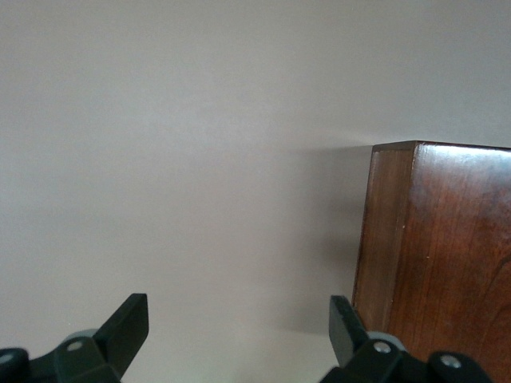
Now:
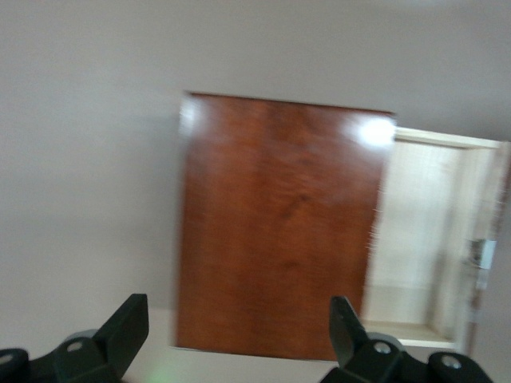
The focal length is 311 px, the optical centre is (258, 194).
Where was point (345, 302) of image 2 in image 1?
on the gripper
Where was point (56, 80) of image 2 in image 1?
[221, 115]
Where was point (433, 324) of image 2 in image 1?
out of view
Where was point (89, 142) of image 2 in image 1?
[248, 173]
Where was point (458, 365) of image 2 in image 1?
on the gripper
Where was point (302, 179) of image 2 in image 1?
out of view
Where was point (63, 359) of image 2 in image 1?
on the gripper
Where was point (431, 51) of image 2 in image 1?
out of view
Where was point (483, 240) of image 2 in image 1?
out of view
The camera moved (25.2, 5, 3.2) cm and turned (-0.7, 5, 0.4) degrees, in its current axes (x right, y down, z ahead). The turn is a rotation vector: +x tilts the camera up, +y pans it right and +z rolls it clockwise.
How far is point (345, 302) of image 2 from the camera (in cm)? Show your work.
Same point in image 1: it moves with the camera, so can't triangulate
Estimated depth ≈ 14.2 cm
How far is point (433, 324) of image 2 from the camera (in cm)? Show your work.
Same point in image 1: out of view, so can't triangulate
Estimated depth ≈ 51.3 cm
